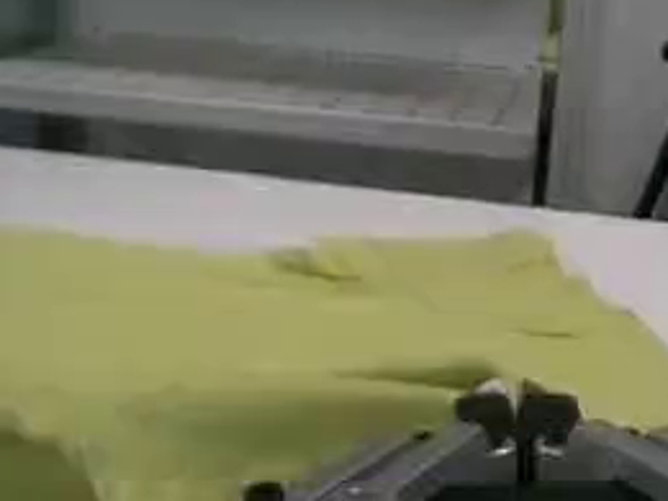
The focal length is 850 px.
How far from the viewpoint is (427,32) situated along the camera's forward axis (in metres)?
1.44

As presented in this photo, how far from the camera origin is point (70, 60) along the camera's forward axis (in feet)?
4.77

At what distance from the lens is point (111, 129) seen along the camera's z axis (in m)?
1.66

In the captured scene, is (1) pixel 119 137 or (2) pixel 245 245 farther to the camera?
(1) pixel 119 137

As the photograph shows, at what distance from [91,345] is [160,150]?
1212 millimetres

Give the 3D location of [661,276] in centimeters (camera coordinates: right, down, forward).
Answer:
(21.2, 1.7, 52.7)

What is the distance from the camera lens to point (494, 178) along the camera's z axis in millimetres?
1431

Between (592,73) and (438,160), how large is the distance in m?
0.33

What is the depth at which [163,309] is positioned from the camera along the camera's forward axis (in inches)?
19.71

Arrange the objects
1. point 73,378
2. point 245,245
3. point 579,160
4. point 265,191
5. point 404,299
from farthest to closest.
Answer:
point 579,160
point 265,191
point 245,245
point 404,299
point 73,378

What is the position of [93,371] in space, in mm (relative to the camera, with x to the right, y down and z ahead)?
(-112, 57, 437)

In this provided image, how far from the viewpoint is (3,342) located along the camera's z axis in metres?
0.47

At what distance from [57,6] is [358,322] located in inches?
52.85

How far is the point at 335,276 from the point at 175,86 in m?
0.86

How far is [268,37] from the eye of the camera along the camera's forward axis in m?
1.54

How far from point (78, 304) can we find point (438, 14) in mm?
1060

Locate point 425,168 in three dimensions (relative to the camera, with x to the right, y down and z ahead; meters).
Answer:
(0.161, -0.142, 1.469)

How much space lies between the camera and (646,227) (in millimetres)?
606

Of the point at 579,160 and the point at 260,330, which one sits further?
the point at 579,160

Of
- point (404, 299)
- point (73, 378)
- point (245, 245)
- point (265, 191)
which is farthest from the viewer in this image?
point (265, 191)

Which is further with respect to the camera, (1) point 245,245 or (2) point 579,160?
(2) point 579,160

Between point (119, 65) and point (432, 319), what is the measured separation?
106.0cm

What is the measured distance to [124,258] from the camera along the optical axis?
0.56 m
